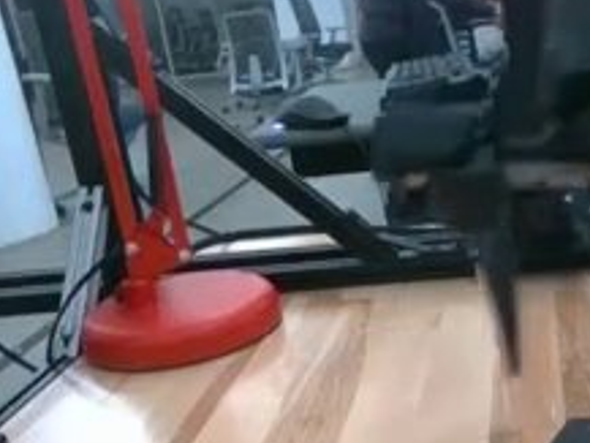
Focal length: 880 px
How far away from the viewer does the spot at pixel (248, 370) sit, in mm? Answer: Around 638 mm.
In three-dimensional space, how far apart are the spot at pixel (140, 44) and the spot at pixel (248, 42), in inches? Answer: Around 152.5 in.
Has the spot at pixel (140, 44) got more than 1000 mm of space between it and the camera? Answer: No.
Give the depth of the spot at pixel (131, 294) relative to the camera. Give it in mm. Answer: Around 725 mm.
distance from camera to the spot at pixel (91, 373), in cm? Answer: Around 68.6 cm.
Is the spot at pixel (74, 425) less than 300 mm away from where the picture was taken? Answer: No.
